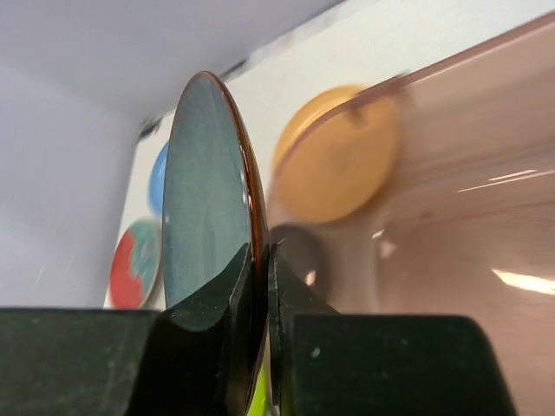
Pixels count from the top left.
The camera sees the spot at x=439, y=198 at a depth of 37.5 centimeters.
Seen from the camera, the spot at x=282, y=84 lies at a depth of 61.1 centimeters.
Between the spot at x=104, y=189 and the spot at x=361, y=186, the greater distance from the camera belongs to the spot at x=104, y=189.
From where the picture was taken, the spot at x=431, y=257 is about 36.4 centimeters away.
